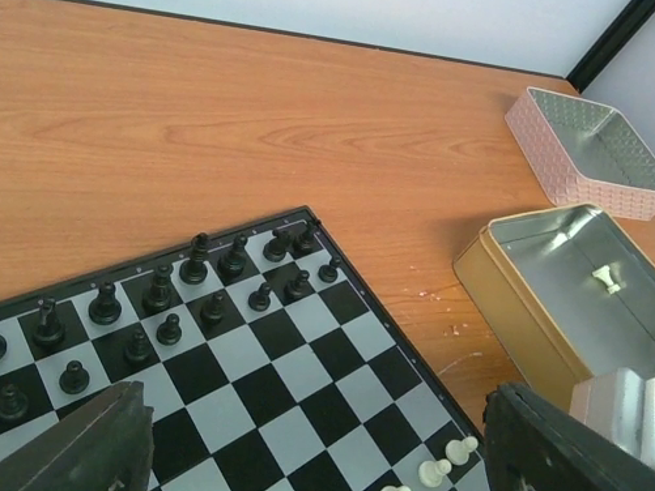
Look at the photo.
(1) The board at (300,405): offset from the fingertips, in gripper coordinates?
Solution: left by 1.1 cm, then down by 16.7 cm, then forward by 17.7 cm
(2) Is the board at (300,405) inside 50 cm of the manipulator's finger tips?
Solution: yes
